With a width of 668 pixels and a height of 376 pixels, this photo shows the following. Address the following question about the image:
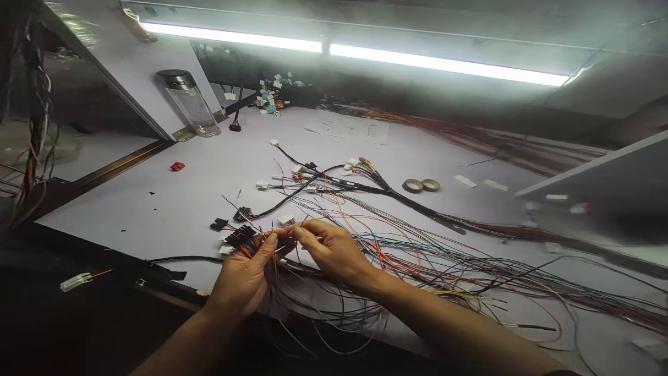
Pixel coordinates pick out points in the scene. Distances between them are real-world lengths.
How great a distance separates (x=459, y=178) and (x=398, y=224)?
291mm

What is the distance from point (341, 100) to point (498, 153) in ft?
2.15

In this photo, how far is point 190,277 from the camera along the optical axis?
0.27m

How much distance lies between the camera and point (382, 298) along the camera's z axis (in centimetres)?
19.7

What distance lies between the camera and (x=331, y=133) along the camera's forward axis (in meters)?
0.60

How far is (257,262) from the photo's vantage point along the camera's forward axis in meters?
0.21

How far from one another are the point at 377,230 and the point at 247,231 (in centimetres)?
24.7

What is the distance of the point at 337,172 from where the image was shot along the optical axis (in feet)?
1.54

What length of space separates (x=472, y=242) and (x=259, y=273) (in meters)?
0.42

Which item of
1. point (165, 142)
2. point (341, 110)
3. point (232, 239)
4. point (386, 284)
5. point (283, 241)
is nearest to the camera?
point (386, 284)

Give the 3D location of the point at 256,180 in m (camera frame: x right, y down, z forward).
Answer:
(-0.195, -0.027, 0.418)

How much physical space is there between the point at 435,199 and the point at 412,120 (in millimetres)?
497

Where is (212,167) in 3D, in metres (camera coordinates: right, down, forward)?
(-0.318, -0.070, 0.430)

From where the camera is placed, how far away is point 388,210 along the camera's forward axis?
1.315ft

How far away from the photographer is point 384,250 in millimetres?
341

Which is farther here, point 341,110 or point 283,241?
point 341,110

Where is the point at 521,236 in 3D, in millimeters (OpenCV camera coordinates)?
(403, 140, 414)

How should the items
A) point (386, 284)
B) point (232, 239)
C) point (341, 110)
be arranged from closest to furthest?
1. point (386, 284)
2. point (232, 239)
3. point (341, 110)

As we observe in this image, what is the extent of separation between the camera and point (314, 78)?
78.6cm

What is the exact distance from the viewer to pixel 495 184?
20.30 inches

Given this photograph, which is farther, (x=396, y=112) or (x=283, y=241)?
(x=396, y=112)

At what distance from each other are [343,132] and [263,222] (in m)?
0.48

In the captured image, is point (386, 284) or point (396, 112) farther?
point (396, 112)
